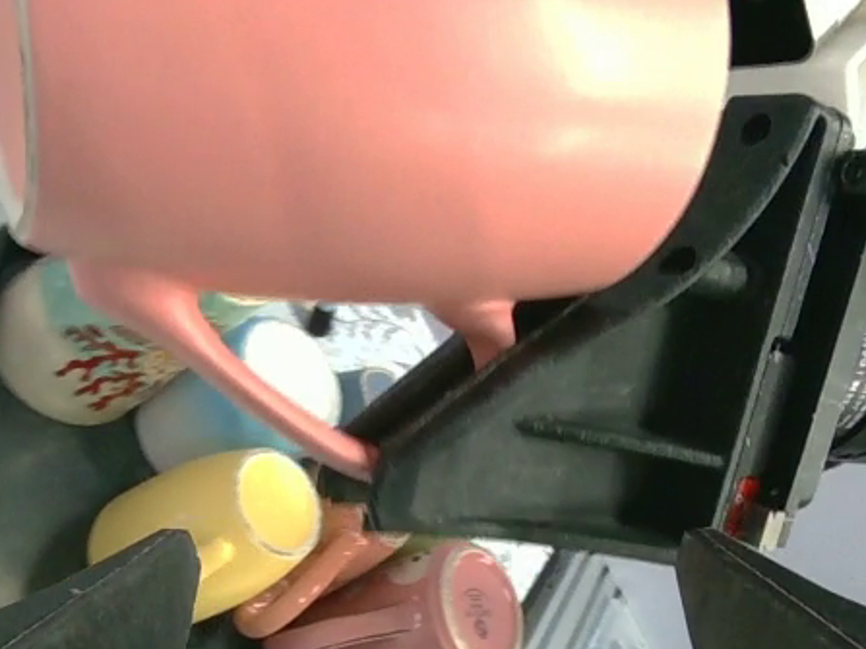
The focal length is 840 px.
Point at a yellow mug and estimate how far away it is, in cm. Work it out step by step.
Pixel: (235, 498)
Edges: (174, 469), (241, 602)
Apparent size = √((241 - 174)² + (602 - 469)²) = 149 px
True size ≈ 7.4 cm
Distance from the camera = focal length × true size / apparent size = 840 × 7.4 / 149 = 41.7 cm
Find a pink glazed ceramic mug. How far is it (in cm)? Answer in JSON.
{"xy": [378, 130], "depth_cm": 11.0}
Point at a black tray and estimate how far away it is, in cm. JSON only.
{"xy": [12, 479], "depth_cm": 41.2}
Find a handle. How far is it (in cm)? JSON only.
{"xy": [297, 644], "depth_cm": 45.9}
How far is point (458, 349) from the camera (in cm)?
17.5
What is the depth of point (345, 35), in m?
0.103
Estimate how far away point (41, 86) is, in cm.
9.7
